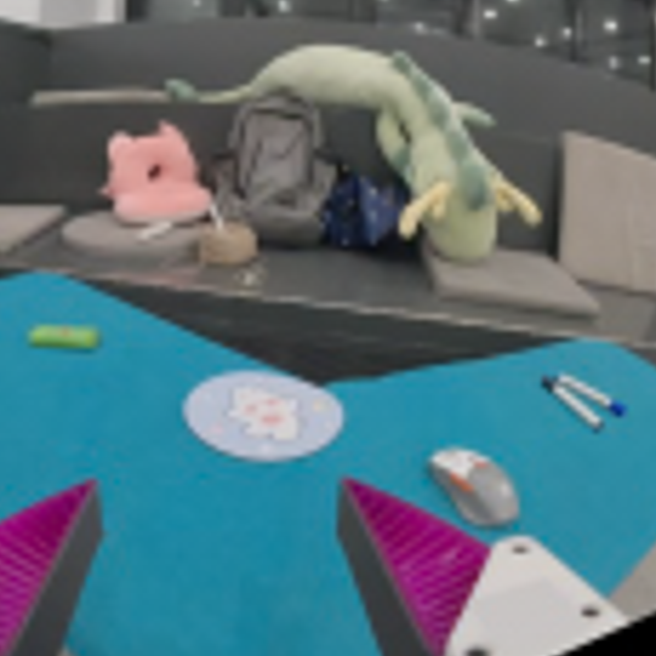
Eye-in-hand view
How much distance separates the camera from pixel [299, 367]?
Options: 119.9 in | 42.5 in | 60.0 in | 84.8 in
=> 42.5 in
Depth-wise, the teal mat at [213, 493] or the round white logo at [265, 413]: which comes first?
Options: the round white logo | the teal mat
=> the teal mat
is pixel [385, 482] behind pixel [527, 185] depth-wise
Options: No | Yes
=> No
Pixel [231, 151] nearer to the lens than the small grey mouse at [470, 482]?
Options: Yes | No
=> No
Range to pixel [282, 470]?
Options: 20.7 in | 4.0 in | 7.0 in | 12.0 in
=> 20.7 in
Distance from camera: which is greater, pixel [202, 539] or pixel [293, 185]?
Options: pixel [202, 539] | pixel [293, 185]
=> pixel [293, 185]
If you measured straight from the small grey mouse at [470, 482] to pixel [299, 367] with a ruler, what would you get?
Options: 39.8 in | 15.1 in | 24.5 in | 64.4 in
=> 24.5 in
